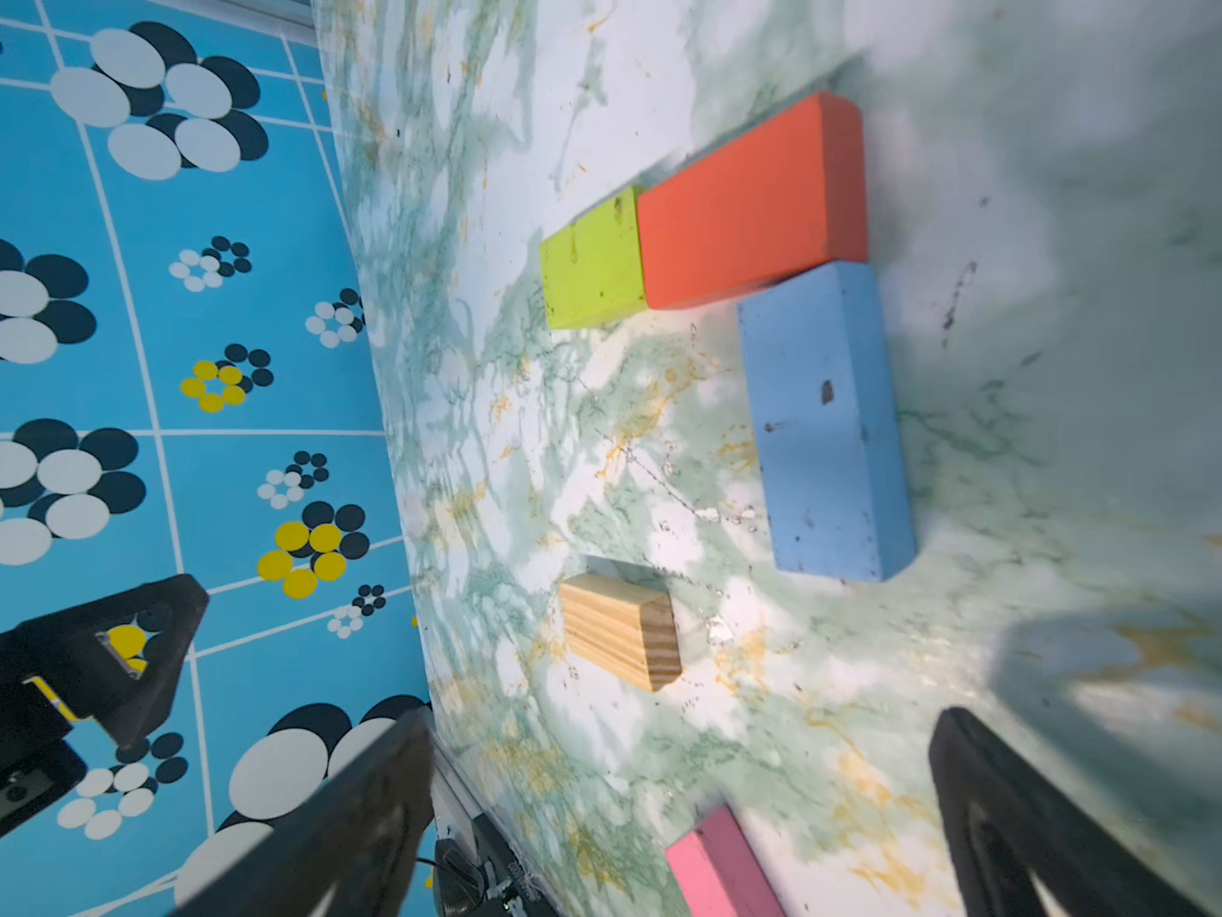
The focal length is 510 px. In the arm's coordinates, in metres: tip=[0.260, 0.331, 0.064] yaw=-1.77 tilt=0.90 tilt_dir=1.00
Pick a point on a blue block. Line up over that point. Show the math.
Blue block: at (816, 361)
Going straight down, the gripper lands at: (834, 640)
Error right in the picture ≈ 0.002 m
Error up in the picture ≈ 0.065 m
Picture right, in the arm's axes = (cos(yaw), sin(yaw)) = (cos(-1.77), sin(-1.77)) = (-0.198, -0.980)
Picture up, in the arm's axes = (-sin(yaw), cos(yaw)) = (0.980, -0.198)
Move = error right * picture right + error up * picture up = 0.002 * (-0.198, -0.980) + 0.065 * (0.980, -0.198) = (0.063, -0.015) m
Goal = tip + move = (0.260, 0.331) + (0.063, -0.015) = (0.323, 0.316) m
Distance to move = sqrt(0.063^2 + (-0.015)^2) = 0.065 m
Already lined up (within 0.02 m)? 0.065 >= 0.02, so no
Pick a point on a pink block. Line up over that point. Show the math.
Pink block: at (713, 864)
Going straight down, the gripper lands at: (834, 640)
Error right in the picture ≈ -0.030 m
Error up in the picture ≈ -0.079 m
Picture right, in the arm's axes = (cos(yaw), sin(yaw)) = (cos(-1.77), sin(-1.77)) = (-0.198, -0.980)
Picture up, in the arm's axes = (-sin(yaw), cos(yaw)) = (0.980, -0.198)
Move = error right * picture right + error up * picture up = -0.030 * (-0.198, -0.980) + (-0.079) * (0.980, -0.198) = (-0.071, 0.045) m
Goal = tip + move = (0.260, 0.331) + (-0.071, 0.045) = (0.189, 0.376) m
Distance to move = sqrt((-0.071)^2 + 0.045^2) = 0.084 m
Already lined up (within 0.02 m)? 0.084 >= 0.02, so no
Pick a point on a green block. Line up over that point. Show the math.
Green block: at (591, 253)
Going straight down, the gripper lands at: (834, 640)
Error right in the picture ≈ -0.081 m
Error up in the picture ≈ 0.095 m
Picture right, in the arm's axes = (cos(yaw), sin(yaw)) = (cos(-1.77), sin(-1.77)) = (-0.198, -0.980)
Picture up, in the arm's axes = (-sin(yaw), cos(yaw)) = (0.980, -0.198)
Move = error right * picture right + error up * picture up = -0.081 * (-0.198, -0.980) + 0.095 * (0.980, -0.198) = (0.109, 0.061) m
Goal = tip + move = (0.260, 0.331) + (0.109, 0.061) = (0.369, 0.392) m
Distance to move = sqrt(0.109^2 + 0.061^2) = 0.125 m
Already lined up (within 0.02 m)? 0.125 >= 0.02, so no
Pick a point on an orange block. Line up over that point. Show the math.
Orange block: at (759, 215)
Going straight down, the gripper lands at: (834, 640)
Error right in the picture ≈ -0.014 m
Error up in the picture ≈ 0.094 m
Picture right, in the arm's axes = (cos(yaw), sin(yaw)) = (cos(-1.77), sin(-1.77)) = (-0.198, -0.980)
Picture up, in the arm's axes = (-sin(yaw), cos(yaw)) = (0.980, -0.198)
Move = error right * picture right + error up * picture up = -0.014 * (-0.198, -0.980) + 0.094 * (0.980, -0.198) = (0.095, -0.005) m
Goal = tip + move = (0.260, 0.331) + (0.095, -0.005) = (0.355, 0.326) m
Distance to move = sqrt(0.095^2 + (-0.005)^2) = 0.095 m
Already lined up (within 0.02 m)? 0.095 >= 0.02, so no
